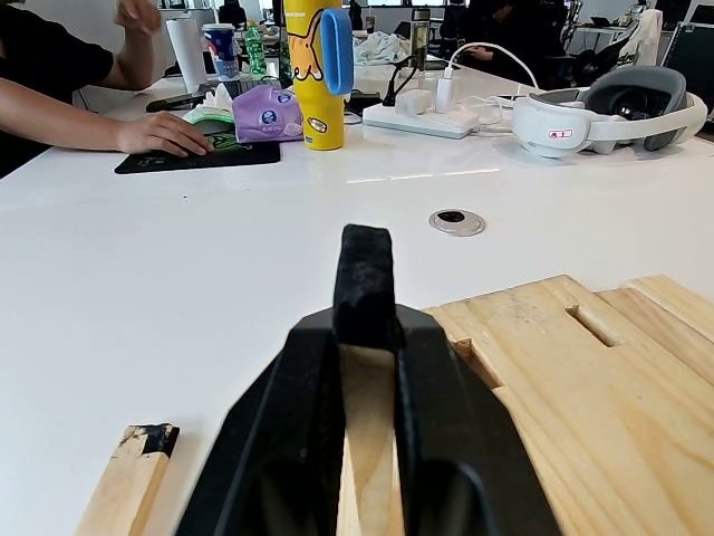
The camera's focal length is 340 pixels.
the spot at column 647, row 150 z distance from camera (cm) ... 55.1
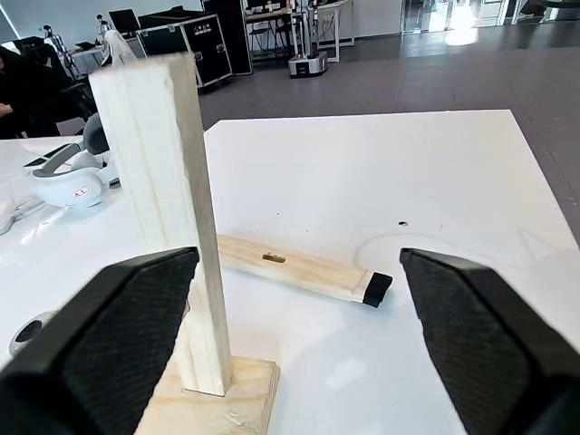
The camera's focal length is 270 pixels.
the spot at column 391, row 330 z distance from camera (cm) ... 25.9
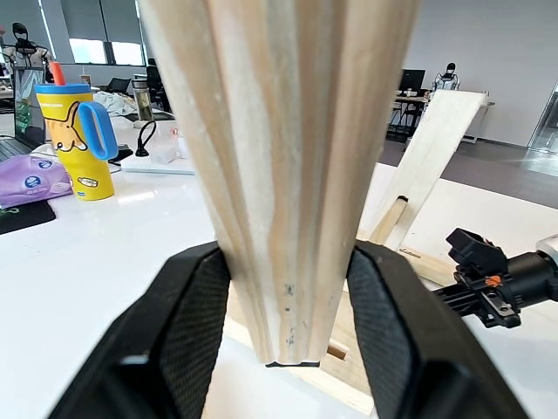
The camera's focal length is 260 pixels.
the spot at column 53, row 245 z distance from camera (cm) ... 39.8
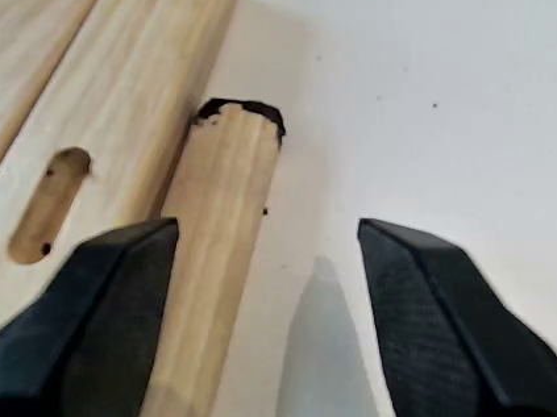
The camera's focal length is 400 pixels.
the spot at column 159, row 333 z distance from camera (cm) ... 9.0
